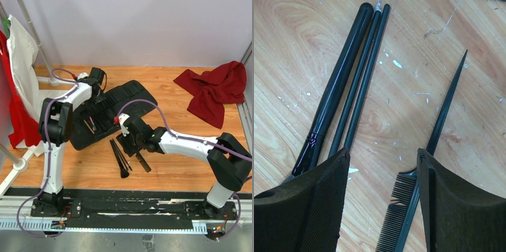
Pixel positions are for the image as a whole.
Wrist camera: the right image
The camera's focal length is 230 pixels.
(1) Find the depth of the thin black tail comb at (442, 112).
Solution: Approximately 18.2 cm
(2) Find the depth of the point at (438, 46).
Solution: Approximately 17.4 cm
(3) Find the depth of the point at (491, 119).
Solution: Approximately 18.1 cm
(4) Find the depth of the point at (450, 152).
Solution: Approximately 19.1 cm
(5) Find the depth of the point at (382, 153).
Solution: Approximately 19.8 cm
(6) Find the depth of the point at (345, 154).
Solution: Approximately 13.0 cm
